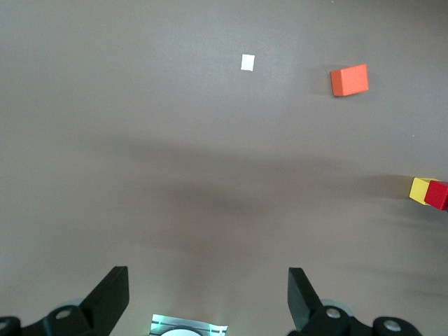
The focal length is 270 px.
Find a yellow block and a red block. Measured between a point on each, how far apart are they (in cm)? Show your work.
Yellow block: pixel (421, 183), depth ≈ 59.0 cm
Red block: pixel (436, 197), depth ≈ 54.0 cm
Offset in the image plane ≈ 2.6 cm
Depth offset = 59.0 - 54.0 = 5.0 cm
Distance = √(offset in the image plane² + depth offset²) = √(2.6² + 5.0²) = 5.6 cm
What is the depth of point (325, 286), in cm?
68.6
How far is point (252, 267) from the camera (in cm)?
66.4
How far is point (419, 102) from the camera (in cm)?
56.4
